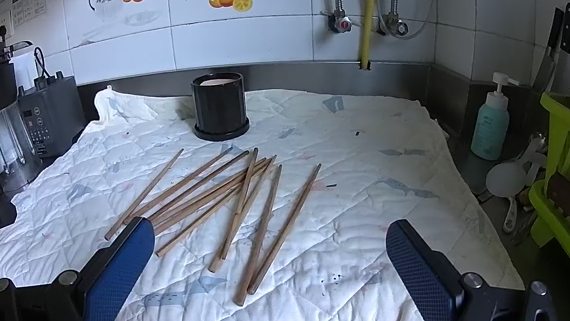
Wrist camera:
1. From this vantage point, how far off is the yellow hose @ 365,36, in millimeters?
585 mm or so.
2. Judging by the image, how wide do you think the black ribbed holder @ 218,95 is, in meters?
I'd estimate 0.096 m.
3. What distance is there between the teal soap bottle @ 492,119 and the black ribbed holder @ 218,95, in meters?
approx 0.519 m
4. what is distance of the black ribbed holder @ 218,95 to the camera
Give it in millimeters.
The camera is 497 mm from the black ribbed holder @ 218,95.
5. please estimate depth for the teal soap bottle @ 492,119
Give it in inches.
The camera is 15.1 in from the teal soap bottle @ 492,119.
